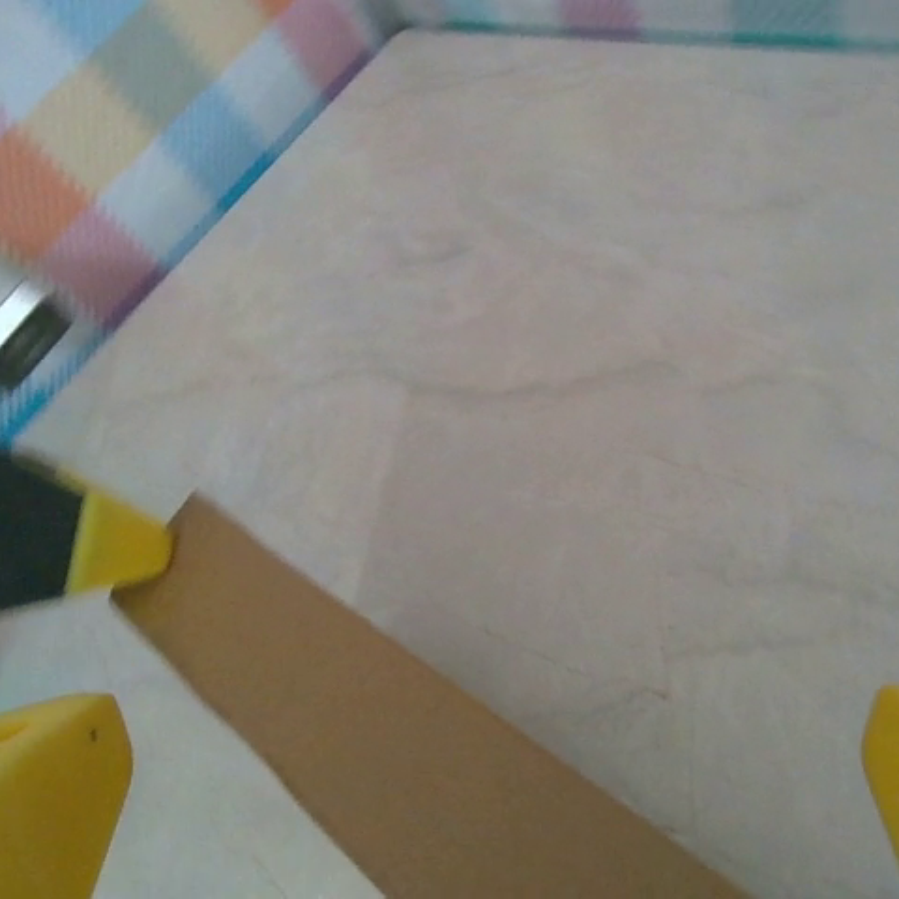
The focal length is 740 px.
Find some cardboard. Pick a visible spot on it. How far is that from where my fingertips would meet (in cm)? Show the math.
Where the fingertips would meet: pixel (493, 729), depth: about 9.3 cm
Cardboard: pixel (439, 796), depth: about 19.5 cm
Ahead = object depth - fingertip depth = 19.5 - 9.3 = 10.2 cm
Right of the fingertips: about -1.3 cm
Down from the fingertips: about 5.7 cm
Distance = sqrt(ahead^2 + right^2 + down^2) = sqrt(10.2^2 + (-1.3)^2 + 5.7^2) = 11.8 cm
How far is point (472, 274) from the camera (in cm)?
53.5
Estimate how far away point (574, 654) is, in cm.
35.7
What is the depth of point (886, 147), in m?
0.439
